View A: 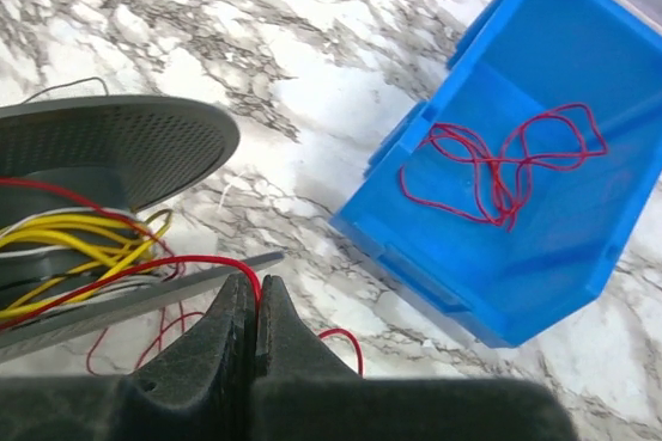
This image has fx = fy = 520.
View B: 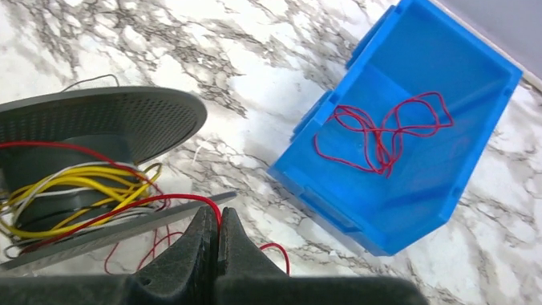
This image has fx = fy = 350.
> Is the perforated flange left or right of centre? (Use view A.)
left
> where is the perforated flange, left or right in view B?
left
